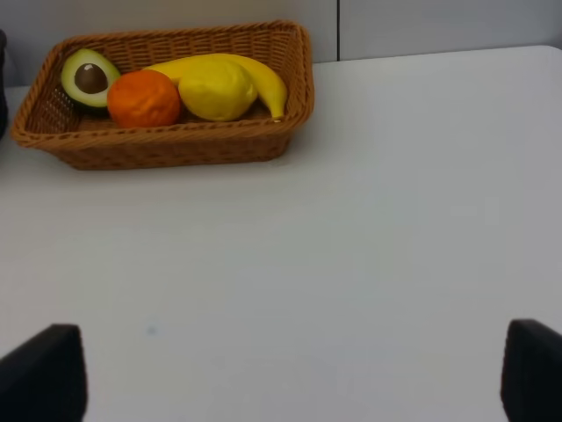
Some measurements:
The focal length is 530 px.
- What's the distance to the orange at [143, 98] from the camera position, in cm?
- About 53.8 centimeters.
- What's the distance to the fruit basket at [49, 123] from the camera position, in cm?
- About 56.4 centimeters.
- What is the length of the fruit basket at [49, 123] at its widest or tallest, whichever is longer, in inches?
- I'd guess 11.6 inches.
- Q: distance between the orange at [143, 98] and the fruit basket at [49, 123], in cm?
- Close to 11.0 centimeters.
